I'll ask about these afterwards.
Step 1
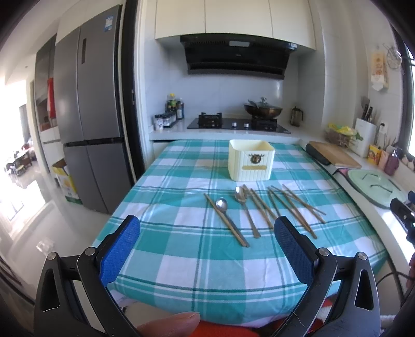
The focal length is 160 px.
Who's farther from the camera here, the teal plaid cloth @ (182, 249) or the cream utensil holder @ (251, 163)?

cream utensil holder

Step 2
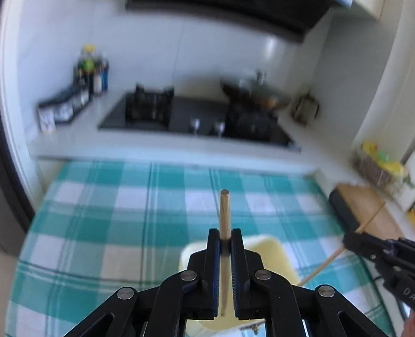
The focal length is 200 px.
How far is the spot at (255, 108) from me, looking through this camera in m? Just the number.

0.748

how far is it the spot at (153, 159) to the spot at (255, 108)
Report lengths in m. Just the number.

0.427

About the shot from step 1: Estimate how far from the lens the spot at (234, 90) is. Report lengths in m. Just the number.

1.360

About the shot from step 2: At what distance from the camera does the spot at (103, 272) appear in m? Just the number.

0.313

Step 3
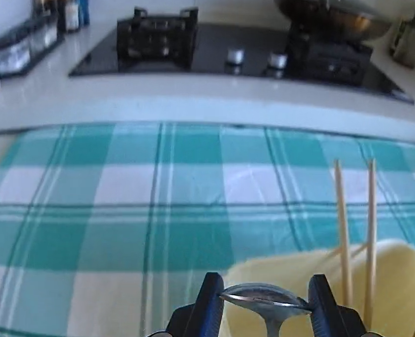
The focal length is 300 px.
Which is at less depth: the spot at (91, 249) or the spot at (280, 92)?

spot at (91, 249)

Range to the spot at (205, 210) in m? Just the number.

0.380

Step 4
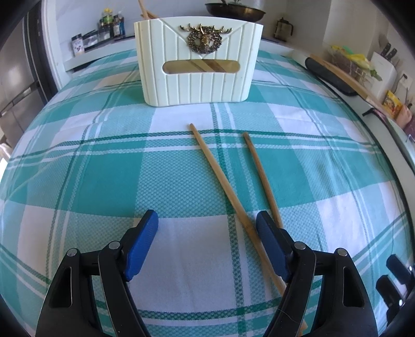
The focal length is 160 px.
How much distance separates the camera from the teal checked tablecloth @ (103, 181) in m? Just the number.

0.135

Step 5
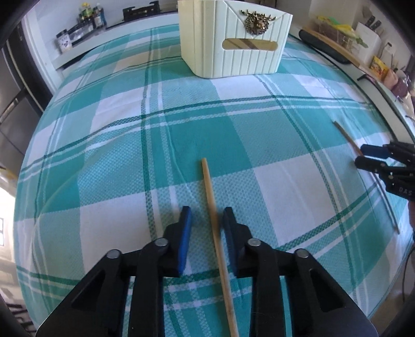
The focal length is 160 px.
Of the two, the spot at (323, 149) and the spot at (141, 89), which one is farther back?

spot at (141, 89)

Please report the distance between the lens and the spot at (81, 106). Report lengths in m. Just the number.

0.194

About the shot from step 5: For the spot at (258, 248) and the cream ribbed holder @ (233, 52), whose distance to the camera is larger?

cream ribbed holder @ (233, 52)

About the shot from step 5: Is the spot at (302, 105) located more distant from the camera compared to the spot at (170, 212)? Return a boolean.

true

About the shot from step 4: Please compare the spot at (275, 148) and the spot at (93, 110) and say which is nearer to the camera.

spot at (275, 148)

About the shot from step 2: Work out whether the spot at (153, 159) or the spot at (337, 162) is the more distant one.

spot at (337, 162)

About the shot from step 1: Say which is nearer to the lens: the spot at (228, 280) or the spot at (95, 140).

spot at (228, 280)

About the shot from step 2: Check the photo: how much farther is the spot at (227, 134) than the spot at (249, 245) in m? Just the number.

0.422

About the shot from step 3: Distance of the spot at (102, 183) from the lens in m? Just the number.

0.409

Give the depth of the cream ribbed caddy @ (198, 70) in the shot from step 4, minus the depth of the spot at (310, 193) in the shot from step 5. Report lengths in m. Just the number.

0.038

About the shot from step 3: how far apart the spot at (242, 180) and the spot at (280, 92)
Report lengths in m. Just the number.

0.206

